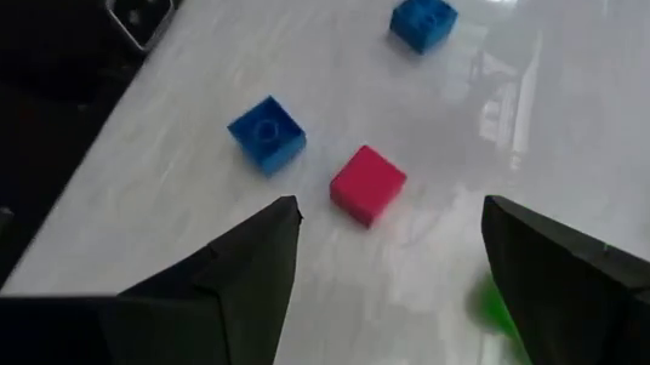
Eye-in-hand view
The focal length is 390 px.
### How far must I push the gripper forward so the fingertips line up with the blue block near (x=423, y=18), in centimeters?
For the fingertips to be even with the blue block near (x=423, y=18), the arm must advance 17.6 centimeters.

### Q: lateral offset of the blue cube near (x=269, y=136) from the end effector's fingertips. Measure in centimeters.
The left/right displacement of the blue cube near (x=269, y=136) relative to the tool tip is 5.6 centimeters left.

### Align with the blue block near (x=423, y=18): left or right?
Relative to my fingers, the blue block near (x=423, y=18) is on my right.

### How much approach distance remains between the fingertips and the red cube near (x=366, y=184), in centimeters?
Ignoring sideways offset, the red cube near (x=366, y=184) is ahead of the fingertips along the gripper's pointing direction by 9.0 centimeters.

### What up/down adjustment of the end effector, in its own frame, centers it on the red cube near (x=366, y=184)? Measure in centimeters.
For the arm to point straight at the red cube near (x=366, y=184), its up/down shift in the end effector's frame is 3.3 centimeters down.

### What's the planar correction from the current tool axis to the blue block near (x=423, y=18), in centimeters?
Aligning the claw with the blue block near (x=423, y=18) in the end effector's frame takes 3.7 centimeters right and 4.6 centimeters up.

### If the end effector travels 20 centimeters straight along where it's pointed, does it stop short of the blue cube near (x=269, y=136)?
No

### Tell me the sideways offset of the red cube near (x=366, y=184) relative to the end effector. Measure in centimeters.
In the left-right direction, the red cube near (x=366, y=184) is displaced from the claw by 0.2 centimeters left.

